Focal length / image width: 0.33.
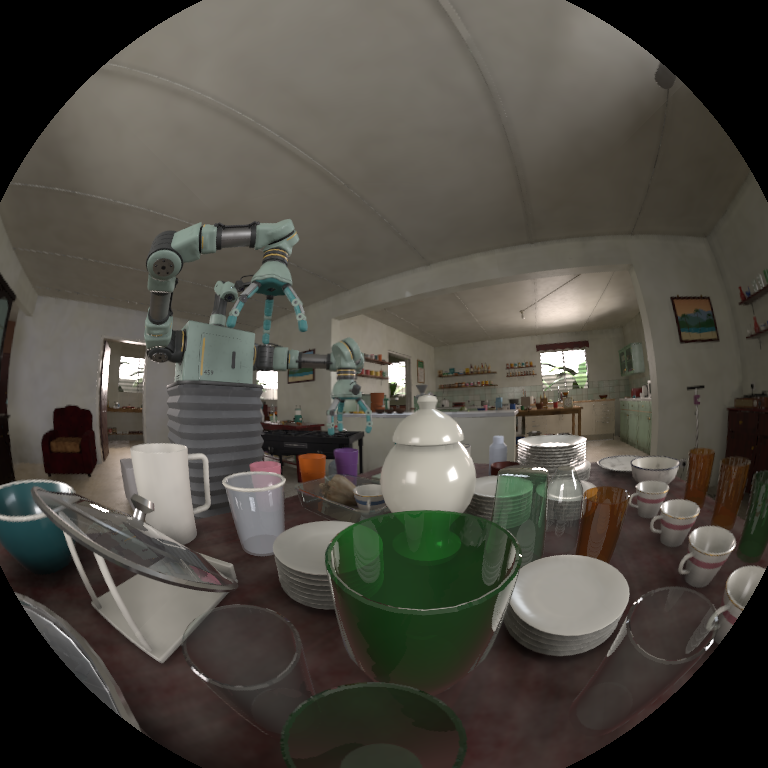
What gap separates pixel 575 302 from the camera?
336.2 centimetres

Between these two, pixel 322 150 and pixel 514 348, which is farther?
pixel 514 348

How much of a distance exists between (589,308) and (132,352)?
1068.4 centimetres

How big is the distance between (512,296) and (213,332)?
3937 mm

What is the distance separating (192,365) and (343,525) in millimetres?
696

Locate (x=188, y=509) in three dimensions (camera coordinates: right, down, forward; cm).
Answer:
(-34.5, 22.1, 32.0)

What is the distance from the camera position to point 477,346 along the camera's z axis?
252.98 inches

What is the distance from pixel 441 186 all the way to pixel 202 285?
308.7 centimetres

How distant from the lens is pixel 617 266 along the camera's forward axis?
5.213 feet

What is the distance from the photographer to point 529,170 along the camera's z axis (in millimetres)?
1161

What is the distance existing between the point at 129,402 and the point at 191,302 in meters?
4.389

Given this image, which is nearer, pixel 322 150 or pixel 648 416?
pixel 322 150

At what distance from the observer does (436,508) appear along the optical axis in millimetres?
305

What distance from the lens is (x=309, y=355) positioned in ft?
3.292

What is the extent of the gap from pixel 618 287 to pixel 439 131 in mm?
3581

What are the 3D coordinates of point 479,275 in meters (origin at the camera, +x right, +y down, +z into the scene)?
(1.001, -1.137, 2.391)

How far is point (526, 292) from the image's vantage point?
3268 mm

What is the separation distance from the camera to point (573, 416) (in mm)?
3755

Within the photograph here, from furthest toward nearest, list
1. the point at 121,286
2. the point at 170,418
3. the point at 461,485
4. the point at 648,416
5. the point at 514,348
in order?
the point at 514,348 → the point at 648,416 → the point at 121,286 → the point at 170,418 → the point at 461,485

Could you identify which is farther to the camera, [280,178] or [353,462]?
[280,178]

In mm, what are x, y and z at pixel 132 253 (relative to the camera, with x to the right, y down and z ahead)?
(-2720, -1412, 1534)

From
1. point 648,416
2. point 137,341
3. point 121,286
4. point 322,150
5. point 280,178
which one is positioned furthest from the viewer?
point 137,341

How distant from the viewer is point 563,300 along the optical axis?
3.364 m
